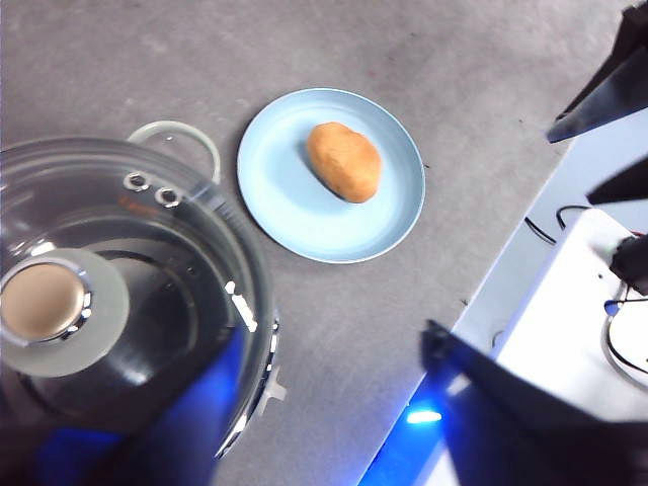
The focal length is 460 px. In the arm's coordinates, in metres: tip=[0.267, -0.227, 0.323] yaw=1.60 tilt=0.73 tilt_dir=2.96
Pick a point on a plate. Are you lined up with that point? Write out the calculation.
Plate: at (295, 217)
Spot straight below the gripper: (270, 389)
Error right in the picture ≈ 0.019 m
Error up in the picture ≈ 0.171 m
Picture right, in the arm's axes = (cos(yaw), sin(yaw)) = (cos(1.60), sin(1.60)) = (-0.029, 1.000)
Picture up, in the arm's axes = (-sin(yaw), cos(yaw)) = (-1.000, -0.029)
Move = error right × picture right + error up × picture up = 0.019 × (-0.029, 1.000) + 0.171 × (-1.000, -0.029) = (-0.172, 0.014) m
New position = tip + move = (0.267, -0.227) + (-0.172, 0.014) = (0.095, -0.213) m
Length of the move = √((-0.172)² + 0.014²) = 0.173 m
Lined up (within 0.02 m)? 0.173 ≥ 0.02, so no
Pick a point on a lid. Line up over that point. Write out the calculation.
Lid: at (153, 263)
Spot straight below the gripper: (270, 389)
Error right in the picture ≈ -0.104 m
Error up in the picture ≈ 0.099 m
Picture right, in the arm's axes = (cos(yaw), sin(yaw)) = (cos(1.60), sin(1.60)) = (-0.029, 1.000)
Picture up, in the arm's axes = (-sin(yaw), cos(yaw)) = (-1.000, -0.029)
Move = error right × picture right + error up × picture up = -0.104 × (-0.029, 1.000) + 0.099 × (-1.000, -0.029) = (-0.096, -0.107) m
New position = tip + move = (0.267, -0.227) + (-0.096, -0.107) = (0.171, -0.334) m
Length of the move = √((-0.096)² + (-0.107)²) = 0.144 m
Lined up to begin with (within 0.02 m)? 0.144 ≥ 0.02, so no
